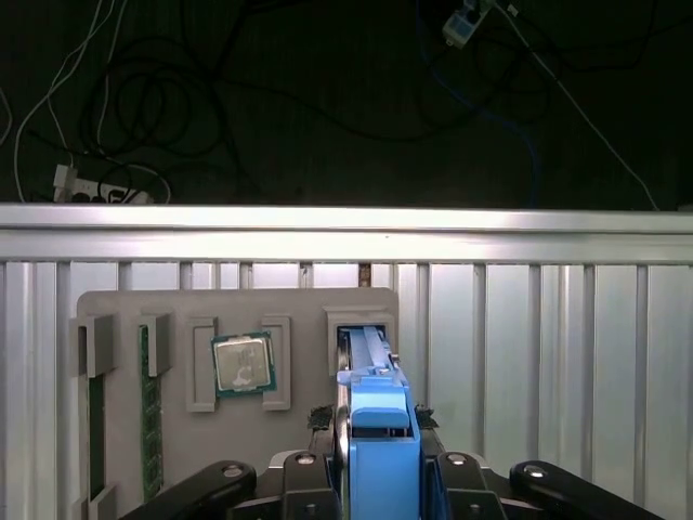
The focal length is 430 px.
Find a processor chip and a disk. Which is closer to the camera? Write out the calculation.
Processor chip: at (244, 363), depth ≈ 26.7 cm
Disk: at (368, 359), depth ≈ 18.1 cm
Compare the depths: 18.1 < 26.7
Closer: disk
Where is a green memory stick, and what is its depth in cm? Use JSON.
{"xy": [149, 412], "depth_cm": 25.9}
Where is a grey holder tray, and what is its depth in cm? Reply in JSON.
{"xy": [315, 309], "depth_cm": 28.3}
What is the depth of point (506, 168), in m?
1.123
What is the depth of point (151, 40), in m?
1.047
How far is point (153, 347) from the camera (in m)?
0.254
